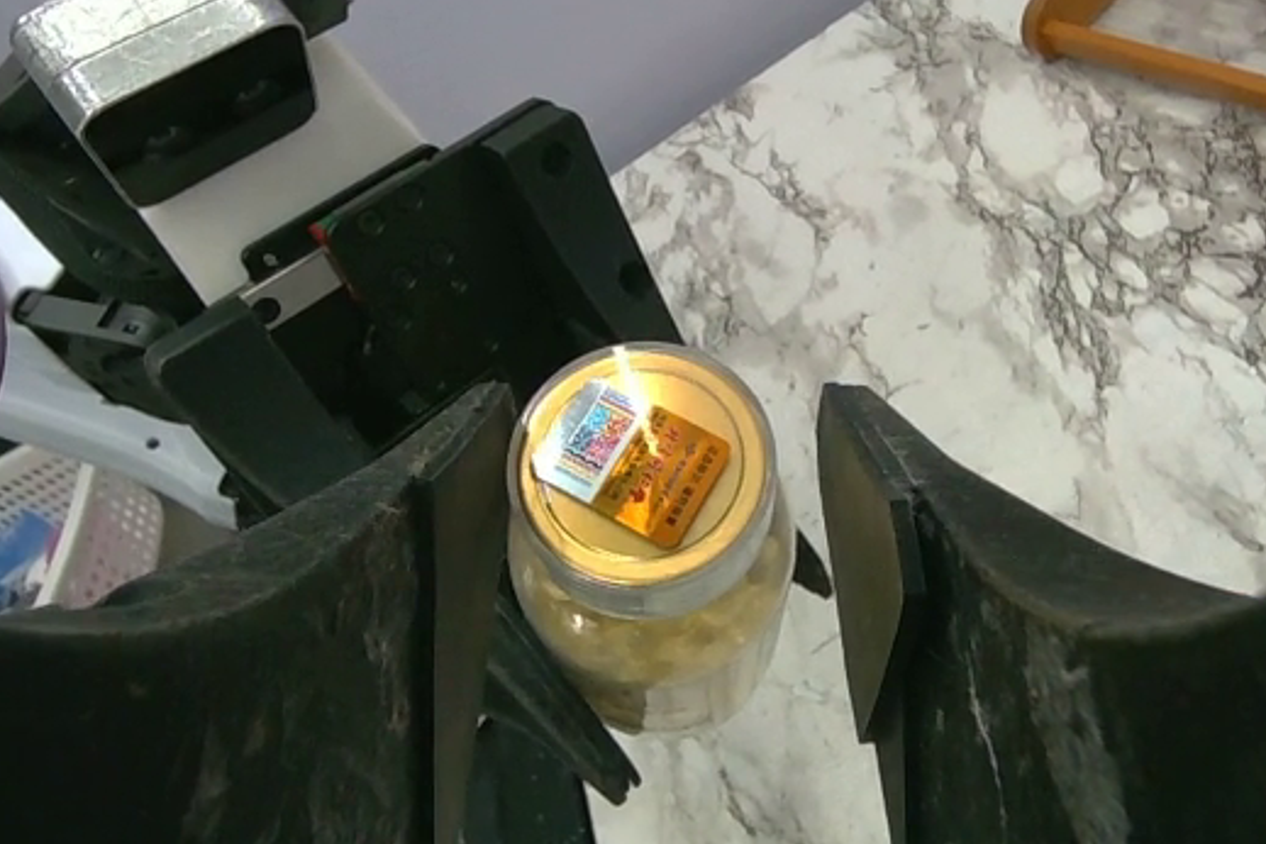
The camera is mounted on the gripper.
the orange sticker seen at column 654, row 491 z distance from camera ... 14 centimetres.
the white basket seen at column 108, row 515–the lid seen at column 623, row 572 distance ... 67 centimetres.
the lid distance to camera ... 13 centimetres.
